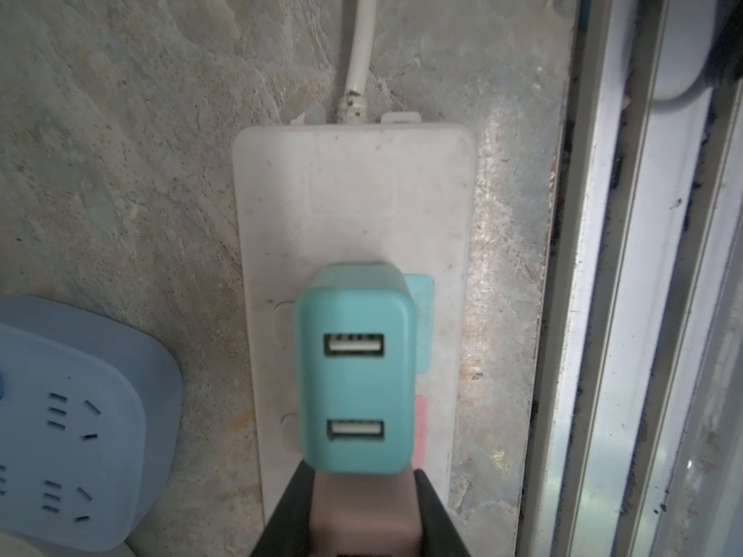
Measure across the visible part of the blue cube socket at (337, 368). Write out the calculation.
Actual size ≈ 2.5 cm
Edge pixels: (296, 368), (415, 368)
Size in the image = 415 - 296 = 119 px
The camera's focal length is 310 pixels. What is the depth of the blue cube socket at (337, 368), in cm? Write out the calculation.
Depth = focal length · actual size / size in the image = 310 · 2.5 / 119 = 6.5 cm
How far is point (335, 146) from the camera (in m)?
0.10
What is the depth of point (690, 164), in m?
0.12
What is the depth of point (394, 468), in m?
0.07
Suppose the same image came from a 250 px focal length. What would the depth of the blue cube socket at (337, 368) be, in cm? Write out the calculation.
Depth = focal length · actual size / size in the image = 250 · 2.5 / 119 = 5.3 cm
